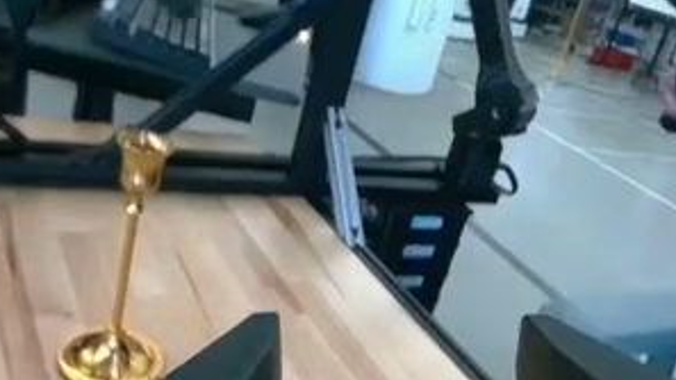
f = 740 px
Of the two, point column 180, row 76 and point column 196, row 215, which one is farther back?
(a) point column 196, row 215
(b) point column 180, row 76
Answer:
b
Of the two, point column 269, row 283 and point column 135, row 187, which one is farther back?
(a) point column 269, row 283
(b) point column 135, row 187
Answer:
a
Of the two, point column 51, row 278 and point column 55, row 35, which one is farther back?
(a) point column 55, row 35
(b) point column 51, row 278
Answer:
a
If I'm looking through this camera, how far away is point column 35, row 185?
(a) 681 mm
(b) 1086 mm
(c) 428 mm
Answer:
a
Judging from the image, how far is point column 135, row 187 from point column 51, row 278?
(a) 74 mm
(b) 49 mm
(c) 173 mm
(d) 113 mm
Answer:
c
